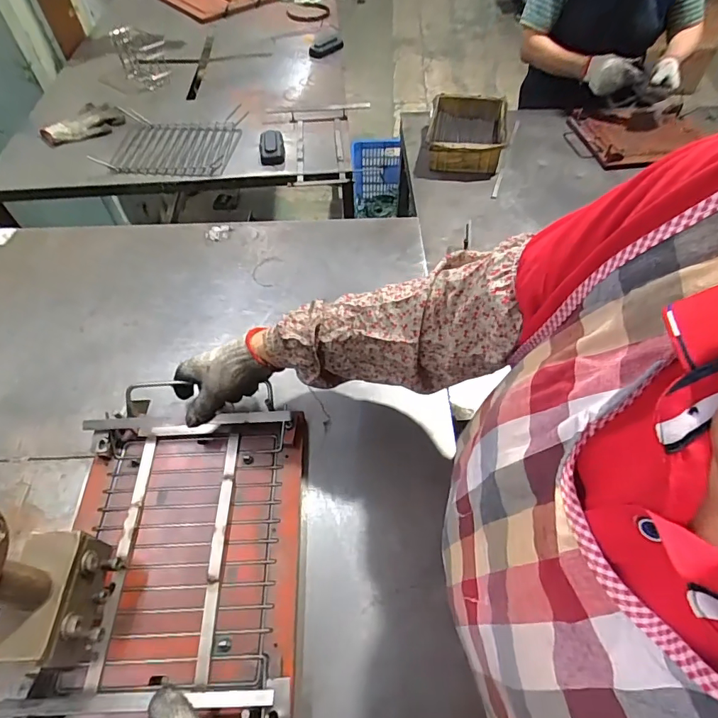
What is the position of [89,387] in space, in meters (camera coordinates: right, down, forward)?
(-0.354, 0.037, 0.599)

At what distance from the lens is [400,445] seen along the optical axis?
0.549 metres

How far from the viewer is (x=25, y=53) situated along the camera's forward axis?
1.191m

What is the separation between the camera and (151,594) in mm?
446

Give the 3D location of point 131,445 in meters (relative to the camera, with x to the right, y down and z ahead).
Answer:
(-0.268, 0.102, 0.537)

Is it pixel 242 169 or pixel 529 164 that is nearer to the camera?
pixel 242 169

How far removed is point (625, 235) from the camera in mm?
252

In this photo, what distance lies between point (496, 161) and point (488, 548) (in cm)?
100.3

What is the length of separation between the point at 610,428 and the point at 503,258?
0.172 m

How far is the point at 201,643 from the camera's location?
1.385 ft

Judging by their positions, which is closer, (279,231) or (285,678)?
(285,678)

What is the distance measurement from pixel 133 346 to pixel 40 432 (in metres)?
0.152

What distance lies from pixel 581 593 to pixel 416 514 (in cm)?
29.8

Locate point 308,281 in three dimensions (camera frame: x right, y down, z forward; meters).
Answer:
(-0.078, -0.120, 0.702)

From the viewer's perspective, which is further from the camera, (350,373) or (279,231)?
(279,231)

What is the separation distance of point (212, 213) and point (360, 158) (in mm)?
701

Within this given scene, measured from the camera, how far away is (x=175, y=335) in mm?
641

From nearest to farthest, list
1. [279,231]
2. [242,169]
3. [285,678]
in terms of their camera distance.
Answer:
[285,678] < [279,231] < [242,169]

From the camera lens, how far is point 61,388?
59.5 centimetres

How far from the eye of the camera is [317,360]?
18.03 inches

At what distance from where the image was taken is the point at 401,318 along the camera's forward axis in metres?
0.432

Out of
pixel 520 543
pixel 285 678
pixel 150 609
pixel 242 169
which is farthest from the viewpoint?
pixel 242 169

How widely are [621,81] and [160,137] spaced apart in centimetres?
115.1
